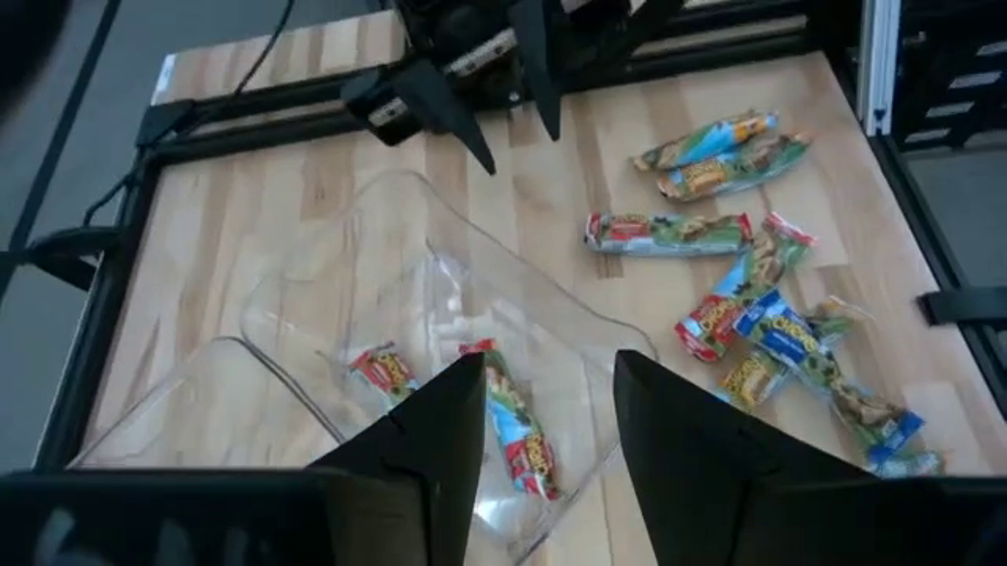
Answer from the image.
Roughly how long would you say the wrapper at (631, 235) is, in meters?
A ruler laid along the wrapper at (631, 235) would read about 0.133 m.

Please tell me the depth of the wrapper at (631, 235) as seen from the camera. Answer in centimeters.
Seen from the camera, the wrapper at (631, 235) lies at a depth of 42.4 cm.

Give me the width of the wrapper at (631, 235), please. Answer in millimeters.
The wrapper at (631, 235) has a width of 36 mm.

